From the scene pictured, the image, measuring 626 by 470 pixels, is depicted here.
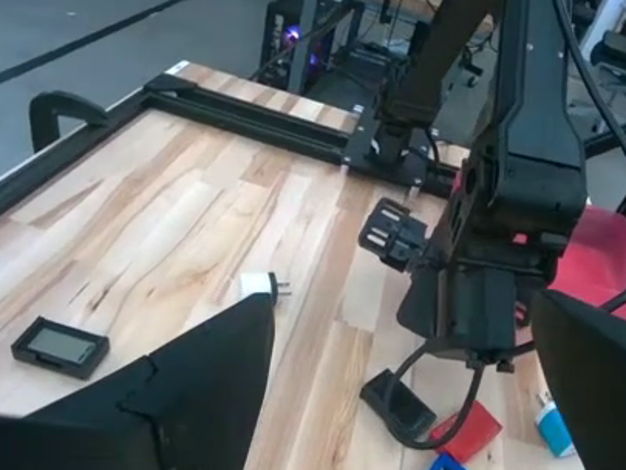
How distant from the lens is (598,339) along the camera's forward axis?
0.078 m

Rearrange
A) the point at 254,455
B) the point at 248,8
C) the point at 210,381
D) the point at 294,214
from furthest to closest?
1. the point at 248,8
2. the point at 294,214
3. the point at 254,455
4. the point at 210,381

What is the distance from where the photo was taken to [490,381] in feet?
1.614

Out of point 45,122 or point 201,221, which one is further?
point 45,122

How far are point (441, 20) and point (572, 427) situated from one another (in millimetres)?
508

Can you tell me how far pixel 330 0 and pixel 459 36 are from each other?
190.3cm

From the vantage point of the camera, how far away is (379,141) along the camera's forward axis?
728 millimetres

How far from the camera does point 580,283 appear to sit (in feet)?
1.781

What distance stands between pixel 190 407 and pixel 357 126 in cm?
75.9

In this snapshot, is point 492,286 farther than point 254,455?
No

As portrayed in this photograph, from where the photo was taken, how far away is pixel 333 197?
2.273 ft

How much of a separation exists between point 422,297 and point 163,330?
0.783 ft

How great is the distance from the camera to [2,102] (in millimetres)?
2427

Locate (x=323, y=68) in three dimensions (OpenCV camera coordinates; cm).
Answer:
(6.3, -89.5, 268.7)

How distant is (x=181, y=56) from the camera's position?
3.188 metres

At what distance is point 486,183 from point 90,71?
2.947 metres

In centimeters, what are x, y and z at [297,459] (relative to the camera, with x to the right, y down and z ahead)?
(-1.1, 17.8, 40.1)

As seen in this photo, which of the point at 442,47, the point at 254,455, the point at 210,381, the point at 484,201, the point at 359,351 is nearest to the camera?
the point at 210,381

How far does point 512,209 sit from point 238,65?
10.475 feet

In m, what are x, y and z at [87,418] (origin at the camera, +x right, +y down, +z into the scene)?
(-0.026, 0.021, 0.060)

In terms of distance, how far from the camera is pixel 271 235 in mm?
608

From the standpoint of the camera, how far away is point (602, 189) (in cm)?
257.3

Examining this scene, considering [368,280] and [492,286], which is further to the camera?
[368,280]
